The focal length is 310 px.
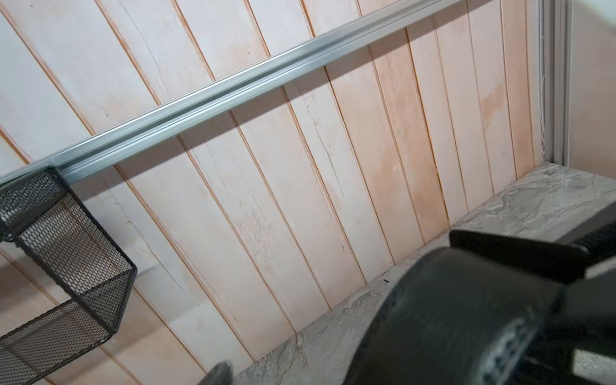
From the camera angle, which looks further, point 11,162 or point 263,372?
point 263,372

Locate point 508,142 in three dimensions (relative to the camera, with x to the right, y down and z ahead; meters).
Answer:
(0.386, -0.090, 0.540)

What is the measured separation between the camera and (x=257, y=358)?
19.86 inches

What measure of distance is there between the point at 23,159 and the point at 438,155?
0.527 metres

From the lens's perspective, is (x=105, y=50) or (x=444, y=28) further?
(x=444, y=28)

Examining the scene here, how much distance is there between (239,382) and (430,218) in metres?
0.405

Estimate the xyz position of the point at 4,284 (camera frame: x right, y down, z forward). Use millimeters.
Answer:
(-302, 87, 351)

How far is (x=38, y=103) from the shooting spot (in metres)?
0.333

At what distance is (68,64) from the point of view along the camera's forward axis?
0.333 metres

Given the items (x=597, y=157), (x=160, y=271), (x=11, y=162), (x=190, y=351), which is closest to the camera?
(x=11, y=162)

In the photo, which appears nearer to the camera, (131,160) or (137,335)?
(131,160)

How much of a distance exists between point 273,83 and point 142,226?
22.3 centimetres

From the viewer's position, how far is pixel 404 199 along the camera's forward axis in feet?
1.663

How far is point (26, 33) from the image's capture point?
319mm

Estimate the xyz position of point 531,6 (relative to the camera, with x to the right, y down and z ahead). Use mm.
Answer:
(376, -292, 470)

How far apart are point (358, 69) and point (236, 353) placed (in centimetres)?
43.5

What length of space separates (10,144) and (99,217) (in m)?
0.096

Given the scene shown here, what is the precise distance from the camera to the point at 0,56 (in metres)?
0.317

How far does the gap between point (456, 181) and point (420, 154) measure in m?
0.102

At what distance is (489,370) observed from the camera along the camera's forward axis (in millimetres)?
61

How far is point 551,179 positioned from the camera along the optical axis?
0.531 meters

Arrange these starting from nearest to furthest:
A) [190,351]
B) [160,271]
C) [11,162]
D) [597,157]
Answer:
[11,162]
[160,271]
[190,351]
[597,157]

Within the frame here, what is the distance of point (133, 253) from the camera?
0.401 meters
